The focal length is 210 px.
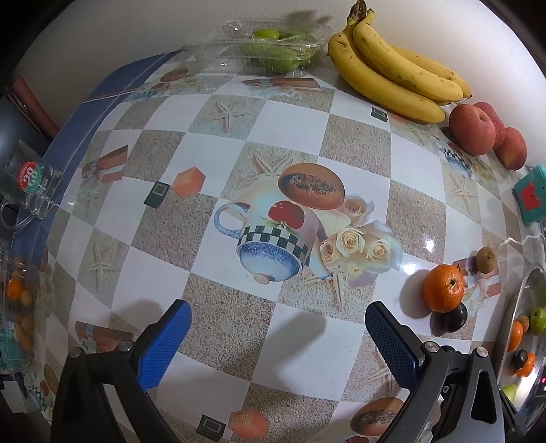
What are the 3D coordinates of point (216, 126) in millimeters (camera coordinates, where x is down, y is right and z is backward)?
(-110, -58, -176)

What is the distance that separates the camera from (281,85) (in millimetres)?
196

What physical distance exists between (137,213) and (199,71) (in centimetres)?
23.3

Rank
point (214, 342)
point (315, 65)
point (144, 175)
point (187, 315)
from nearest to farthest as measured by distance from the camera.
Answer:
point (187, 315) → point (214, 342) → point (144, 175) → point (315, 65)

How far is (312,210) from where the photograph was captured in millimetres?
153

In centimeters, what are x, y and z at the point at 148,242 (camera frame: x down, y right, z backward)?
(0.2, -10.4, -14.9)

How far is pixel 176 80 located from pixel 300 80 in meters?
0.18

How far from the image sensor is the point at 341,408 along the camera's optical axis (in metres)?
0.11

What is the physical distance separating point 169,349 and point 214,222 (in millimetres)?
98

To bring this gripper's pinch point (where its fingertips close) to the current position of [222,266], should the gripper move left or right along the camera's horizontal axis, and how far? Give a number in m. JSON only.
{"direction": "left", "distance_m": 0.038}

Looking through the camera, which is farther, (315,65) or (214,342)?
(315,65)

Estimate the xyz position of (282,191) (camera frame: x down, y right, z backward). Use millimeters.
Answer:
(-37, 4, -158)

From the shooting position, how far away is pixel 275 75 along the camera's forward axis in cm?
20.6

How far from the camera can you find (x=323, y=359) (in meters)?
0.12

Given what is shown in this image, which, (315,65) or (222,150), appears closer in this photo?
(222,150)

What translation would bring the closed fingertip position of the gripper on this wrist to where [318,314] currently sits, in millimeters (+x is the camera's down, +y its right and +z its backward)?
(15, 29, -3)

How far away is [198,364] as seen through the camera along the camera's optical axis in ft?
0.40

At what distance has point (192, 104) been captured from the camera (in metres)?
0.19

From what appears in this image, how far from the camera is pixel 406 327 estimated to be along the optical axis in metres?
0.08

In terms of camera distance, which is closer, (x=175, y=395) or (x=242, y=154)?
(x=175, y=395)

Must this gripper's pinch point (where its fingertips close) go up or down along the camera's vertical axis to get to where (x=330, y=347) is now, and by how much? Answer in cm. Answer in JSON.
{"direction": "down", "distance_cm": 3.8}

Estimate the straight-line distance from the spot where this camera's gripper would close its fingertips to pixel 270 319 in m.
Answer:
0.02

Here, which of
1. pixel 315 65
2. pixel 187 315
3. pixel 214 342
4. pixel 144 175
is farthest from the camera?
pixel 315 65

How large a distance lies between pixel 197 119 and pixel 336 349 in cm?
24.1

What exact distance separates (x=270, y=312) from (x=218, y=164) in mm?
126

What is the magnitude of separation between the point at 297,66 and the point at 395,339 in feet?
0.95

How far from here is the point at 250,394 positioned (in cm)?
11.7
